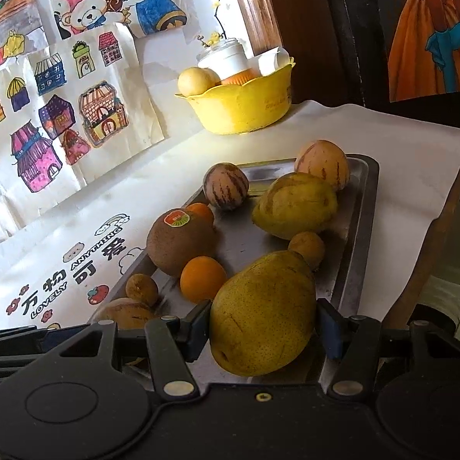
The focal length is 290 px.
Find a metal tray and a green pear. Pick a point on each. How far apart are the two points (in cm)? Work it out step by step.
Metal tray: at (338, 277), depth ≈ 18.6 cm
Green pear: at (261, 320), depth ≈ 11.1 cm
Offset in the image plane ≈ 5.1 cm
Depth offset = 18.6 - 11.1 = 7.5 cm
Distance = √(offset in the image plane² + depth offset²) = √(5.1² + 7.5²) = 9.1 cm
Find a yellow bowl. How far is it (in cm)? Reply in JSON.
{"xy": [255, 105], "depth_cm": 41.3}
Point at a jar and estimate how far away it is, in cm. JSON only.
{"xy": [225, 58], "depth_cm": 39.4}
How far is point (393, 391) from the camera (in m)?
0.051
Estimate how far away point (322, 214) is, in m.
0.198
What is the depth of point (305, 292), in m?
0.124
